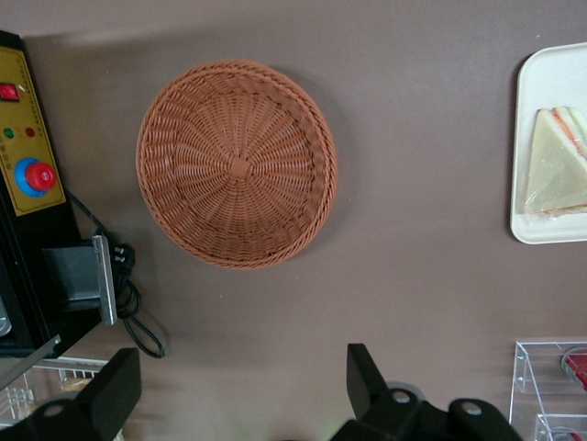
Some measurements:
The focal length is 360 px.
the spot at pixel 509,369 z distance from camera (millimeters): 597
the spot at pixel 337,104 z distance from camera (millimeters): 510
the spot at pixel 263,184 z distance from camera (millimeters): 546
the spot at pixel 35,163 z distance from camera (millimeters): 530
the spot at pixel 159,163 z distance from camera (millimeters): 537
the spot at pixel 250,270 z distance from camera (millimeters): 605
